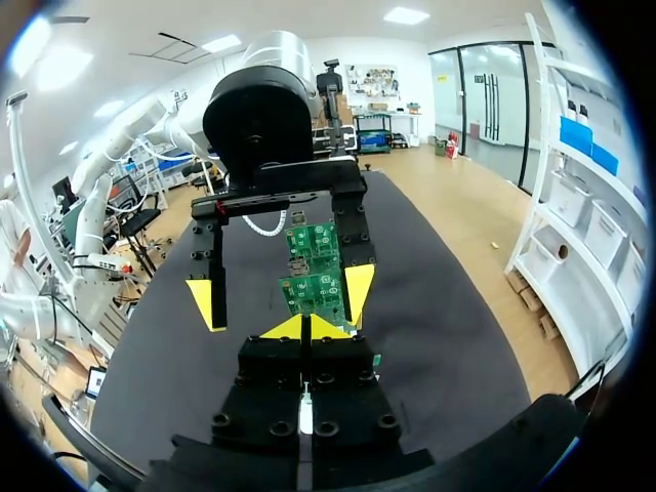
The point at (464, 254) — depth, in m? about 1.33 m
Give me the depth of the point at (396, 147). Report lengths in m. about 3.76 m
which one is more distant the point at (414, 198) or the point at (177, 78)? the point at (177, 78)
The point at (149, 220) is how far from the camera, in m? about 1.59 m
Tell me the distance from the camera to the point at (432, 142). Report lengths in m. about 3.99 m
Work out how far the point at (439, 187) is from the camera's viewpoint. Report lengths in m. about 2.27 m
